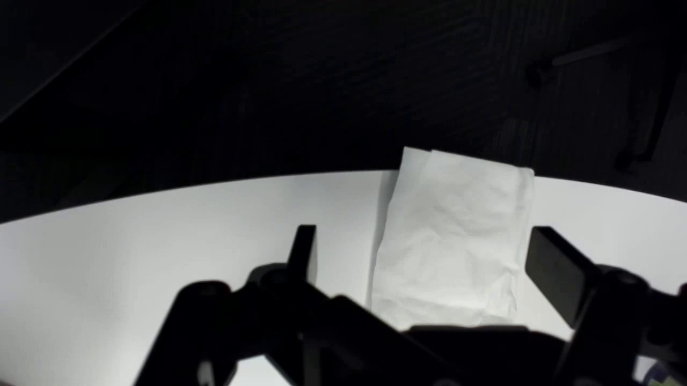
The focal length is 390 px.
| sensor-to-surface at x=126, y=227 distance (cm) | 23.8 |
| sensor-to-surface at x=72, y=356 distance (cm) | 24.3 |
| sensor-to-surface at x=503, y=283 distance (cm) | 28.8 |
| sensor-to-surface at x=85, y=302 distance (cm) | 23.9 |
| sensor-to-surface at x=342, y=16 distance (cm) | 98.2 |
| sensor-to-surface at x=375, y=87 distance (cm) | 100.9 |
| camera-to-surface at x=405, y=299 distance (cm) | 27.7 |
